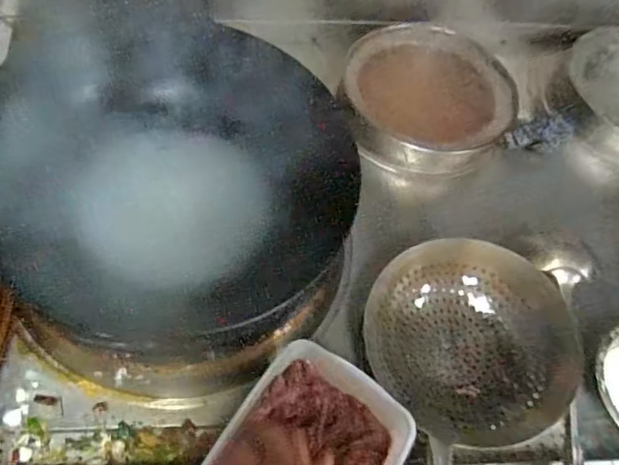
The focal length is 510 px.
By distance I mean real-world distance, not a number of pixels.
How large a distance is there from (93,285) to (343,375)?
33.0 cm

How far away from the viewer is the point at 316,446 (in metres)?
0.577

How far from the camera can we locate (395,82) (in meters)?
0.947

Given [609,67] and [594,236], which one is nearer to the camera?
[594,236]

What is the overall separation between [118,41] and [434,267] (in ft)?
1.748

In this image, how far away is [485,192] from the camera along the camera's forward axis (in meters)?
0.967

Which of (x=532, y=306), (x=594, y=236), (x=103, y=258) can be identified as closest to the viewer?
(x=103, y=258)

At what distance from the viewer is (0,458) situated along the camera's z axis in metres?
0.564

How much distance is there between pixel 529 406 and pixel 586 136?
1.744ft

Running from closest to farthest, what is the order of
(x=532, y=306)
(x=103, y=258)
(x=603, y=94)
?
1. (x=103, y=258)
2. (x=532, y=306)
3. (x=603, y=94)

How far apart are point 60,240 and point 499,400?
0.607 meters

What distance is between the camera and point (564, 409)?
69.4 cm

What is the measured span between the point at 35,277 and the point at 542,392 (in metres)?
0.663

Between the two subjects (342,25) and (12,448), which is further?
(342,25)

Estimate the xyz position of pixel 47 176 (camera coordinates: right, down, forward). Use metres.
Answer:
(-0.328, -0.069, 0.595)

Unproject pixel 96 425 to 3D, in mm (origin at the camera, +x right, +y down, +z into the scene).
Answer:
(-281, 255, 612)

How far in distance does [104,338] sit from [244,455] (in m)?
0.225

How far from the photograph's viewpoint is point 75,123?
625mm

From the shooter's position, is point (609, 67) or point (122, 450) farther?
point (609, 67)

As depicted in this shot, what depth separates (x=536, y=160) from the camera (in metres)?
0.970

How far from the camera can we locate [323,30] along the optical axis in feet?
3.489

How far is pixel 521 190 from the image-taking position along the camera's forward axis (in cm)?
97.0

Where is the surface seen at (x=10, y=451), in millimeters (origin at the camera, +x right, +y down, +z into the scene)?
(-379, 279, 569)
